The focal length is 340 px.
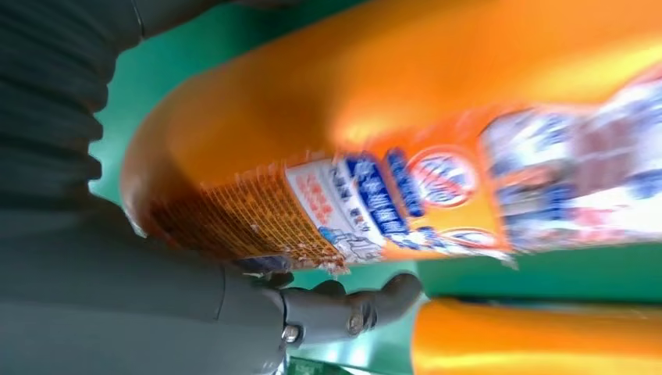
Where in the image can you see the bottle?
(405, 148)

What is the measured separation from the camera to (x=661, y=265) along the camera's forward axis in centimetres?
16.5
